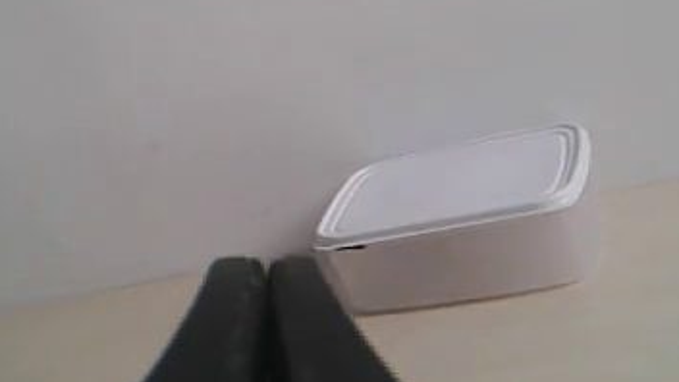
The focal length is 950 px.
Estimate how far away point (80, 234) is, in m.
0.92
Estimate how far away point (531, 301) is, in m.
0.63
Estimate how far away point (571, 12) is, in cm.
70.4
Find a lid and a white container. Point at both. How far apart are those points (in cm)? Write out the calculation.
Lid: pixel (533, 170), depth: about 67.2 cm
White container: pixel (485, 218), depth: about 63.5 cm
Difference in the image plane: about 5.1 cm
Depth difference = 67.2 - 63.5 = 3.7 cm
Total distance = sqrt(difference in the image plane^2 + depth difference^2) = sqrt(5.1^2 + 3.7^2) = 6.3 cm
